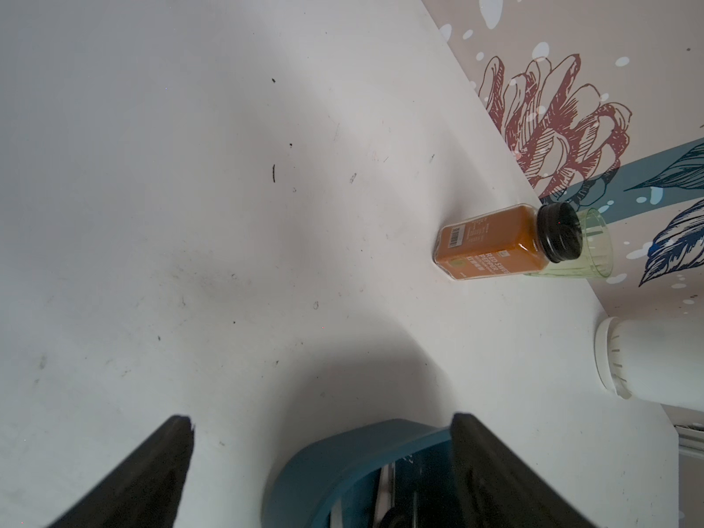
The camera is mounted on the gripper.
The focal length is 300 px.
The span of the orange spice jar from edge to edge is 2.1 inches.
